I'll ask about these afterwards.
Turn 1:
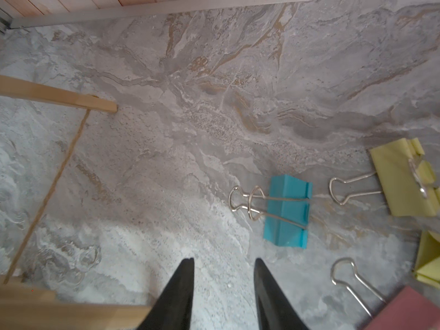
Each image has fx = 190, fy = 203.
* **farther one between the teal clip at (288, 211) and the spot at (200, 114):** the spot at (200, 114)
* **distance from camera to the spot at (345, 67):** 17.0 cm
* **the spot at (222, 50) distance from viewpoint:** 21.0 cm
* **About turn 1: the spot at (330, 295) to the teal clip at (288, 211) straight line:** 7.0 cm
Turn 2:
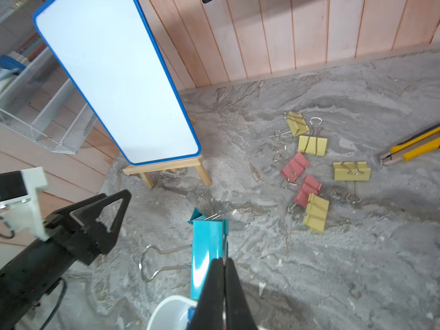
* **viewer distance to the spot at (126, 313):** 39.5 cm
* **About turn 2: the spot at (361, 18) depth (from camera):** 38.8 cm
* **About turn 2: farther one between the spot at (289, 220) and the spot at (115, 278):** the spot at (115, 278)
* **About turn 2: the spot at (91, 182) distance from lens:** 67.2 cm
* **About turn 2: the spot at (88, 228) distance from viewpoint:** 26.3 cm
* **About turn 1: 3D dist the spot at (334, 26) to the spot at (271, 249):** 21.0 cm
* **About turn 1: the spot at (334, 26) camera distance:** 18.1 cm
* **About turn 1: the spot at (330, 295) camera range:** 14.2 cm
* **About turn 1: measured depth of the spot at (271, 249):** 15.9 cm
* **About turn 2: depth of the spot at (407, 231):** 26.5 cm
